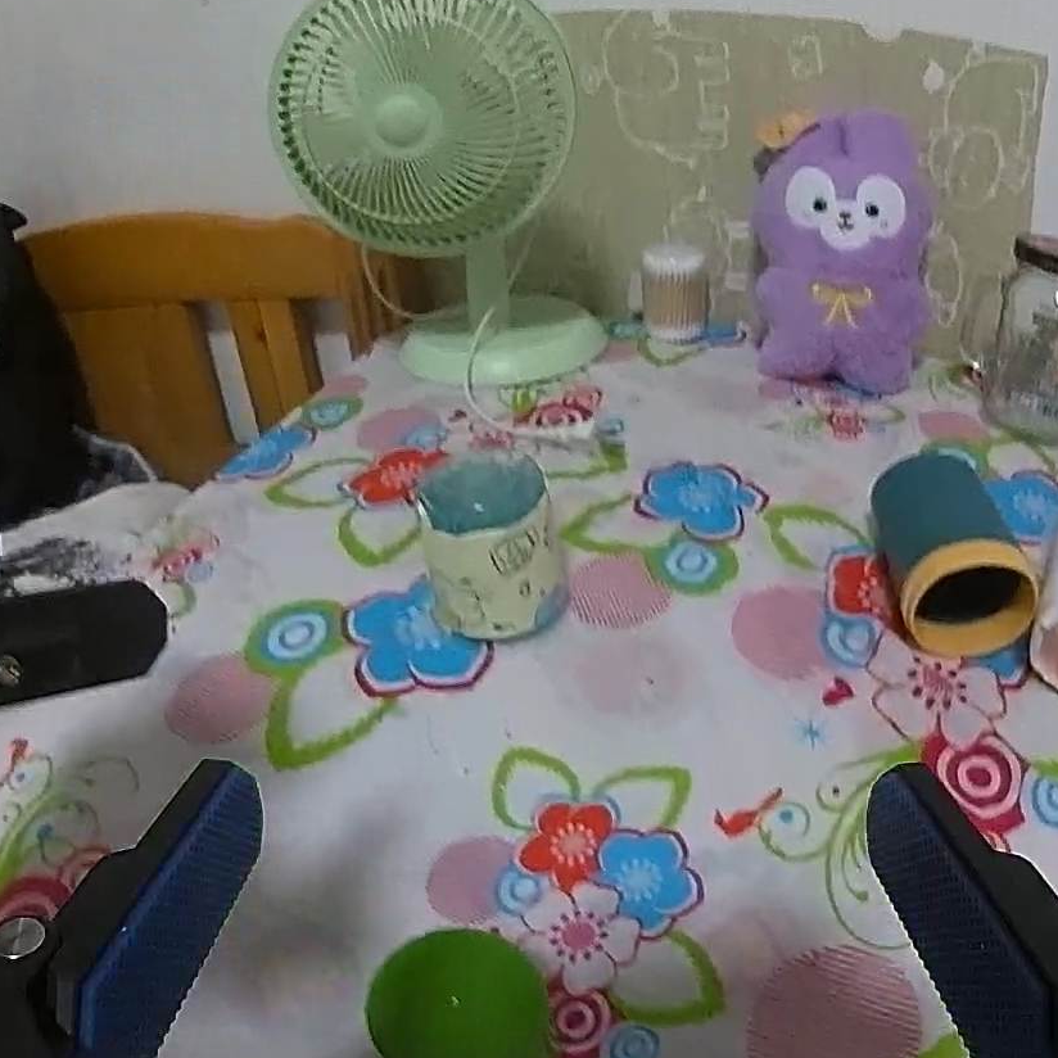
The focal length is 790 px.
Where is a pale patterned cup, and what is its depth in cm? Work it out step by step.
Pixel: (493, 547)
Opposite edges: (473, 452), (510, 639)
Size in pixels = √((510 − 473)² + (639 − 452)²) = 191 px
Real size ≈ 8.6 cm
Distance from the camera = focal length × real size / size in pixels = 790 × 8.6 / 191 = 35.6 cm
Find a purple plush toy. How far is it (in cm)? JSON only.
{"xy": [846, 252], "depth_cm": 51.4}
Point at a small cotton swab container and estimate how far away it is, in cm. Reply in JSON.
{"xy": [673, 290], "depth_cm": 62.6}
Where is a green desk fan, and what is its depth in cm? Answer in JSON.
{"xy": [429, 149], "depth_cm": 45.2}
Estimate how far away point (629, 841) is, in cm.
27.1
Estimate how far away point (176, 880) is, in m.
0.08
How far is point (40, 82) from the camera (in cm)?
70.0
